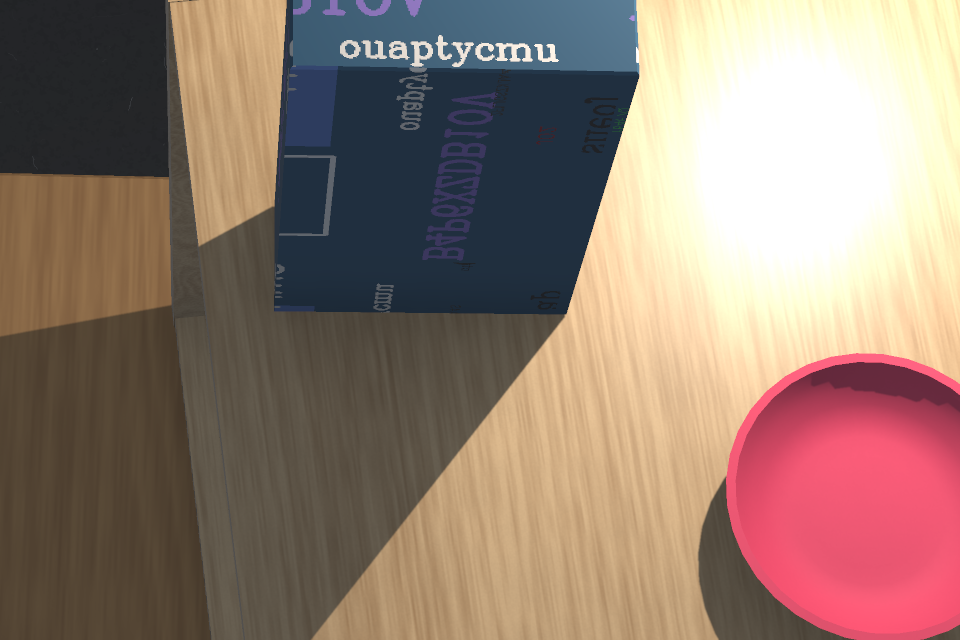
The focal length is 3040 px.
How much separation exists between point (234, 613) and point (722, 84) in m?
0.341

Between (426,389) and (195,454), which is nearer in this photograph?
(426,389)

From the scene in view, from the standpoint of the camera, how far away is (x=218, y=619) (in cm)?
122.5

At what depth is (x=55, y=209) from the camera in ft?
4.249

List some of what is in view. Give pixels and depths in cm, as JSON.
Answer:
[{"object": "bowl", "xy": [854, 496], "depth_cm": 95.9}]

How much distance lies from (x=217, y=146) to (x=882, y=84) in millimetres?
223

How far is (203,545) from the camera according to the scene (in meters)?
1.235

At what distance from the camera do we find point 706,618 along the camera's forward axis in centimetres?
94.4

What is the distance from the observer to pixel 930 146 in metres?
1.011

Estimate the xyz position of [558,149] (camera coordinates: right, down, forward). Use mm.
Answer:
(22, -48, 859)

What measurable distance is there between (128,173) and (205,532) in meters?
0.837

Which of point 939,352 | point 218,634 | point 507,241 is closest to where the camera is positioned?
point 507,241

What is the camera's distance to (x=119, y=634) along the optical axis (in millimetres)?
1229

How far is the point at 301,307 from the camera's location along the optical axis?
96.6cm

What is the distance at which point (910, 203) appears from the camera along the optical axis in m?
1.003

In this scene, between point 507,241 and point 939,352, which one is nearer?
point 507,241

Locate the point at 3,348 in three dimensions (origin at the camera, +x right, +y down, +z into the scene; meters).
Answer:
(-0.199, 0.012, 1.270)

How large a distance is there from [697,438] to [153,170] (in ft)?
3.698
